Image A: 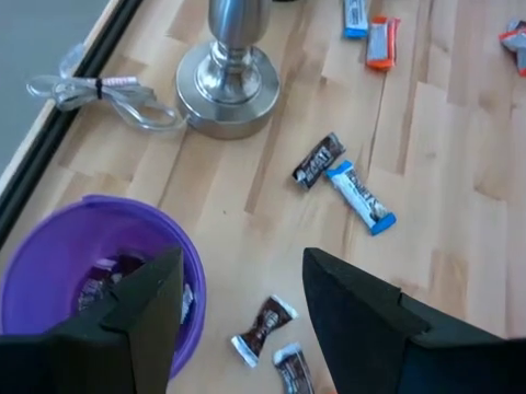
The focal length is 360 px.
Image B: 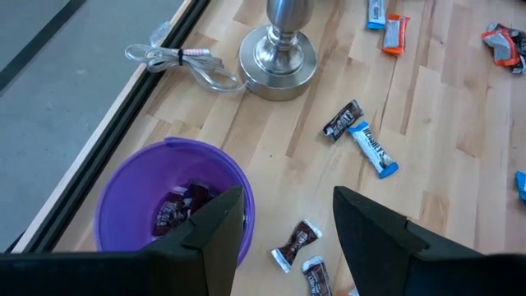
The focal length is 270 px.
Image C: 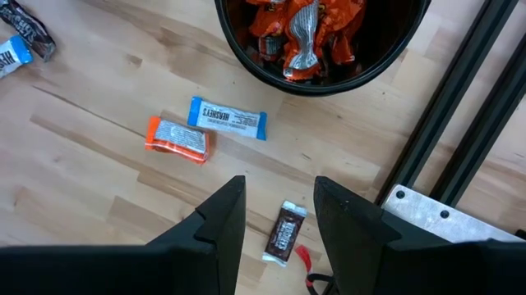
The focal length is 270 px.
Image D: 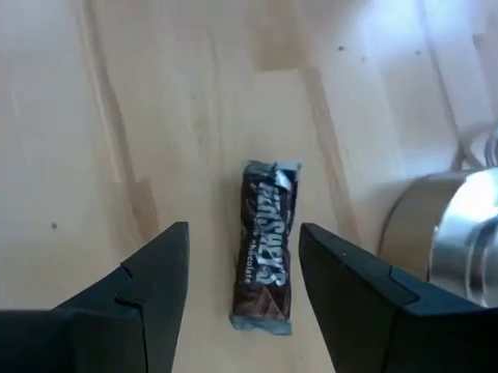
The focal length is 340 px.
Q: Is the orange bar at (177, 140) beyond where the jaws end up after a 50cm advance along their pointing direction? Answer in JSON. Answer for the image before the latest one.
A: {"estimate": false}
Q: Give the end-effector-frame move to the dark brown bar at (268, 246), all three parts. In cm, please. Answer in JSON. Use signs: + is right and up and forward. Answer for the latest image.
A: {"right_cm": 1.2, "up_cm": -2.8, "forward_cm": 4.3}
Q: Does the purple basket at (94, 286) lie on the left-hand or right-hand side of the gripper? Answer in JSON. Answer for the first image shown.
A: {"estimate": "left"}
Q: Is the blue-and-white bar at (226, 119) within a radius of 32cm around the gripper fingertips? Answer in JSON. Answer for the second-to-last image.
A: {"estimate": true}
